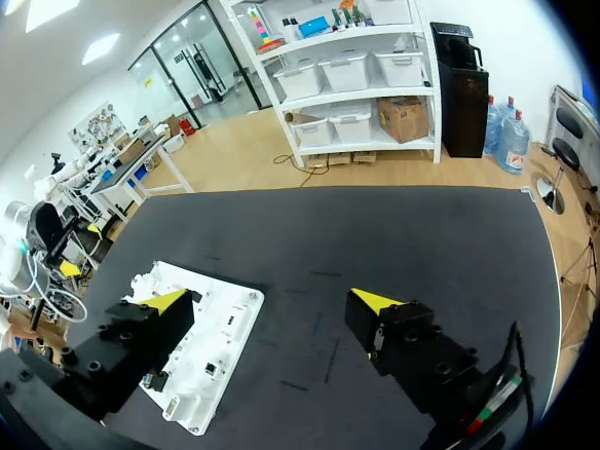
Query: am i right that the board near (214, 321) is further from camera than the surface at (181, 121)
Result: No
